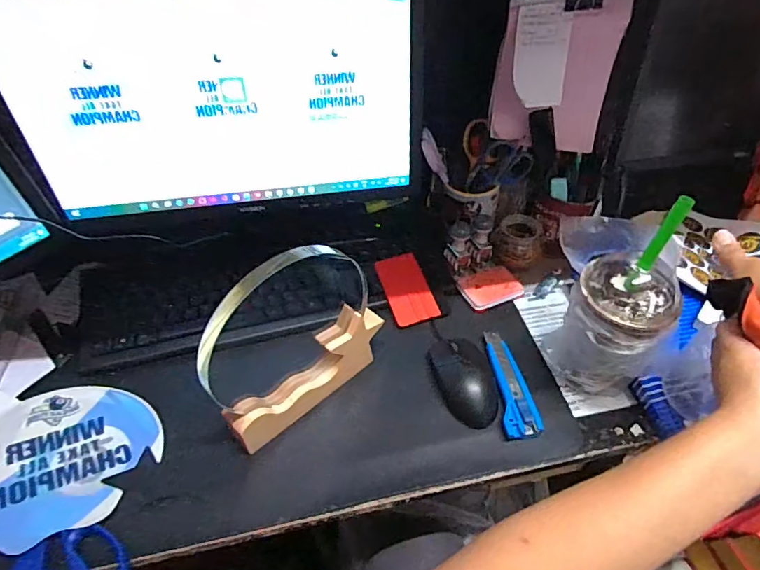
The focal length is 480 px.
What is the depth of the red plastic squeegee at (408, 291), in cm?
62.3
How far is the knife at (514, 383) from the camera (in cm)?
54.3
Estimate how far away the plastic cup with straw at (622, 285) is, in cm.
47.8
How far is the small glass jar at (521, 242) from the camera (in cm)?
66.8
